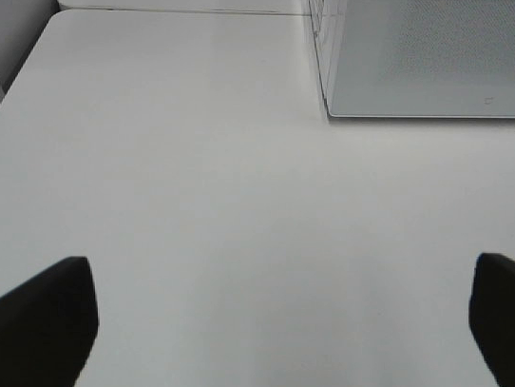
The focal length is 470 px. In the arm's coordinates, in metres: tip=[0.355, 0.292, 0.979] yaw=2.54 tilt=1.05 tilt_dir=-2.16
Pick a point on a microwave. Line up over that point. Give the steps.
Microwave: at (457, 45)
Going straight down, the gripper lands: below the image
Error right in the image ≈ 0.166 m
Error up in the image ≈ 0.322 m
Image right, in the arm's axes = (cos(yaw), sin(yaw)) = (cos(2.54), sin(2.54)) = (-0.824, 0.566)
Image up, in the arm's axes = (-sin(yaw), cos(yaw)) = (-0.566, -0.824)
Move = error right * image right + error up * image up = 0.166 * (-0.824, 0.566) + 0.322 * (-0.566, -0.824) = (-0.319, -0.171) m
New position = tip + move = (0.355, 0.292) + (-0.319, -0.171) = (0.036, 0.121) m
Distance to move = sqrt((-0.319)^2 + (-0.171)^2) = 0.362 m
Already lined up (within 0.02 m)? 0.362 >= 0.02, so no
